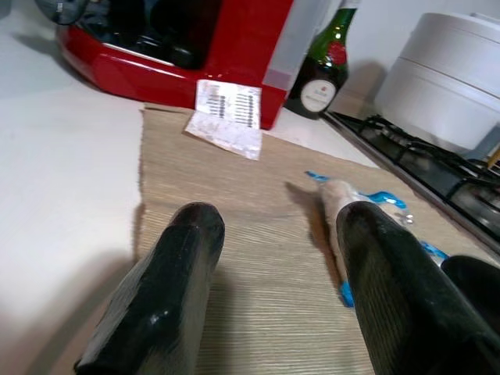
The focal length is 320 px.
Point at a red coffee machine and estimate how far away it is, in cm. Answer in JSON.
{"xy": [143, 50], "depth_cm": 32.5}
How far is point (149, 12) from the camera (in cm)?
42.0
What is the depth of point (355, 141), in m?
0.53
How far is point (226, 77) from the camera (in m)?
0.34
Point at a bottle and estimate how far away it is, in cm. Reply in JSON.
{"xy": [323, 73], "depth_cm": 51.2}
